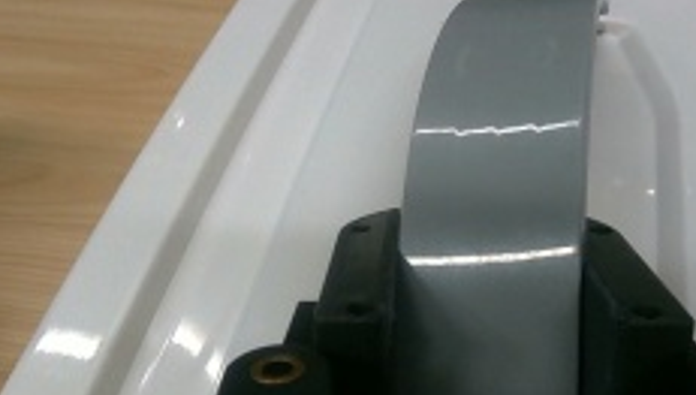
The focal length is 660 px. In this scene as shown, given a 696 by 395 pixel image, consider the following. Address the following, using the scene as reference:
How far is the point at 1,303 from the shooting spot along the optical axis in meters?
0.235

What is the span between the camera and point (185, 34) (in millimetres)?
320

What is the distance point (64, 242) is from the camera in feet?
0.815

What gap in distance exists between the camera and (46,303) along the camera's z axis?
23.3 centimetres

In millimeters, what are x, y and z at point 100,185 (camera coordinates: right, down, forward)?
(-95, -4, 264)

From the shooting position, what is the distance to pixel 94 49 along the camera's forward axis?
0.321m

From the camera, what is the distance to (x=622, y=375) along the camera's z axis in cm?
7.2

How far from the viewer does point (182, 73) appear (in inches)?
11.88

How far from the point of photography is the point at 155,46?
0.317 m

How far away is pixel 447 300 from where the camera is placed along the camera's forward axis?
90mm

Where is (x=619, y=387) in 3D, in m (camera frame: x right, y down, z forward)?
(0.032, 0.022, 0.073)

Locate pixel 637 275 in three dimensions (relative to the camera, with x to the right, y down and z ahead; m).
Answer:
(0.038, 0.010, 0.082)
